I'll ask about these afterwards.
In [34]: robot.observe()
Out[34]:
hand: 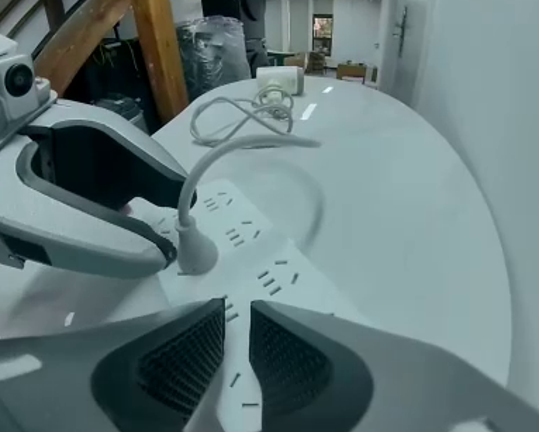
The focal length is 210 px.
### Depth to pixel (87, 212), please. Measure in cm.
about 6.9 centimeters

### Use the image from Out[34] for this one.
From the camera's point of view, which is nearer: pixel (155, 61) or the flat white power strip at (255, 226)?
the flat white power strip at (255, 226)

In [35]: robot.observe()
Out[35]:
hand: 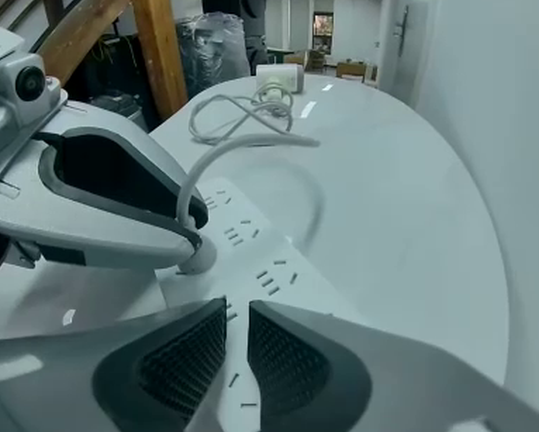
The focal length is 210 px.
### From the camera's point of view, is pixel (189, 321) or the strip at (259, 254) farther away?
the strip at (259, 254)

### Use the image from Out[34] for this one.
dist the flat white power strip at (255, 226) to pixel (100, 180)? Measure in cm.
about 11.3 centimeters

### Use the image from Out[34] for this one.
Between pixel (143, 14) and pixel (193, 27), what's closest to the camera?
pixel (143, 14)

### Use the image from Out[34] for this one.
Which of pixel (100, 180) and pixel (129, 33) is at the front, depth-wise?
pixel (100, 180)

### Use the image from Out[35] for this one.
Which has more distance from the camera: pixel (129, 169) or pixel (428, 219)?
pixel (428, 219)

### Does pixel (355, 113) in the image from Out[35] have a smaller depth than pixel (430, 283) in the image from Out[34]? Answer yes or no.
no

